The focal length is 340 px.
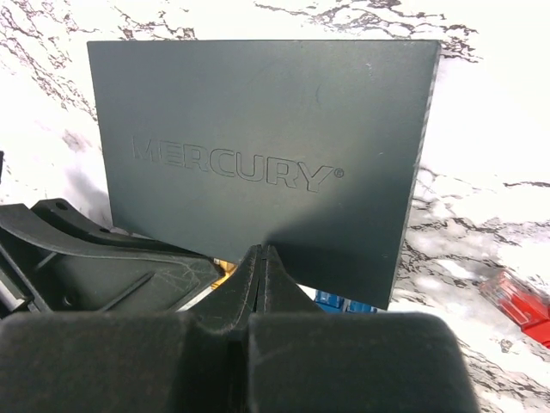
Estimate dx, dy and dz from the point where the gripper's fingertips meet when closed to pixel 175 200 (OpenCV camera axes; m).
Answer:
(-0.044, -0.023, 0.017)

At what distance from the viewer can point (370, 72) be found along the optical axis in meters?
0.106

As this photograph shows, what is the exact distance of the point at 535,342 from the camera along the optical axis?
138 millimetres

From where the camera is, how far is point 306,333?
0.032 m

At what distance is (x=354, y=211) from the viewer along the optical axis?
0.124 metres

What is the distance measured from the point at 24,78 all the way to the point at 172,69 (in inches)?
6.44

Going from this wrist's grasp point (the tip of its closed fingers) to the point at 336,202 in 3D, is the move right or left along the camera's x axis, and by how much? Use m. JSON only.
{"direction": "right", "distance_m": 0.028}

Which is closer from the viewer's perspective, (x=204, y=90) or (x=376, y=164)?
(x=376, y=164)

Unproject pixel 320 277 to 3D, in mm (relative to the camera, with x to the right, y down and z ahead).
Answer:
(18, 29, 142)

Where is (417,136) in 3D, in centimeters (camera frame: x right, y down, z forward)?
(4.4, -2.3, 10.6)

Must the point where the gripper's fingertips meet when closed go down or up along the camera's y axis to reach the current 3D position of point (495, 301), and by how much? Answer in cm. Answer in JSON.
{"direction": "down", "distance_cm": 1.8}

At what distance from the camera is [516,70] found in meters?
0.113

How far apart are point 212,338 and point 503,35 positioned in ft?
0.431

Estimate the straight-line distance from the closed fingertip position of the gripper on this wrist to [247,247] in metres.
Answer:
0.010

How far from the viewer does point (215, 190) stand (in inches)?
5.99

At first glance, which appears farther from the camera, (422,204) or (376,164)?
(422,204)

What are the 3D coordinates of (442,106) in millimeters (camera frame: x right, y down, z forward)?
(62, -38, 126)

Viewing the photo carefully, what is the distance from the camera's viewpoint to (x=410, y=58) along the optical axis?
99 mm

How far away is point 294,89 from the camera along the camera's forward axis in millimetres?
120

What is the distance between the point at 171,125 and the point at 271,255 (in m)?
0.075

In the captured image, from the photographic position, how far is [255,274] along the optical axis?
0.107m

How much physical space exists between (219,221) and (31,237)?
9.8 centimetres

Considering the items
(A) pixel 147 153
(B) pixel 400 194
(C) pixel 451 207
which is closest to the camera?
(B) pixel 400 194

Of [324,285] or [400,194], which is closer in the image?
[400,194]

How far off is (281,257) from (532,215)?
0.321 ft

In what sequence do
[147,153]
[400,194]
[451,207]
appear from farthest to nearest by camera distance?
[147,153] > [451,207] > [400,194]

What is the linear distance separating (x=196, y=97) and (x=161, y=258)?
3.40 inches
